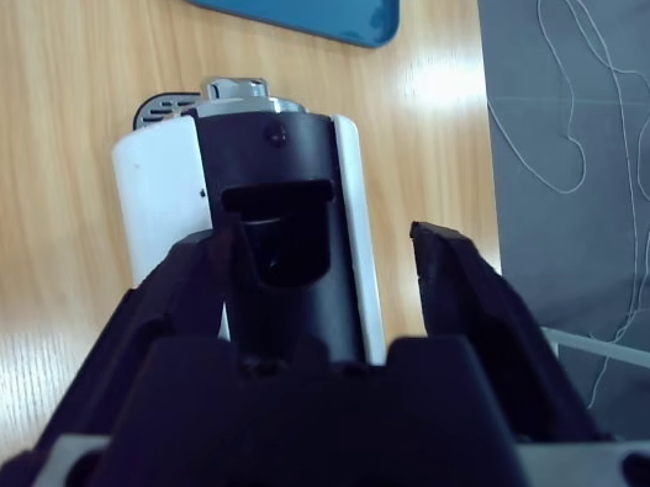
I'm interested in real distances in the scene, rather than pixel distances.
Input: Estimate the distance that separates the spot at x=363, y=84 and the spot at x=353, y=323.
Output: ~320 millimeters
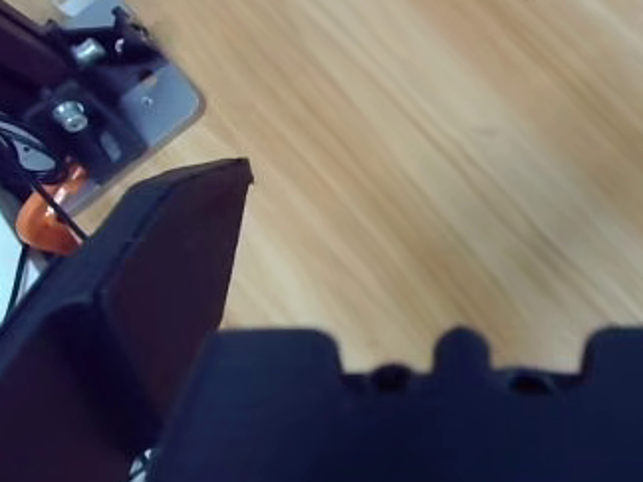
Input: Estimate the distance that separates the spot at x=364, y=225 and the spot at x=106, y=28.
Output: ~195 millimeters
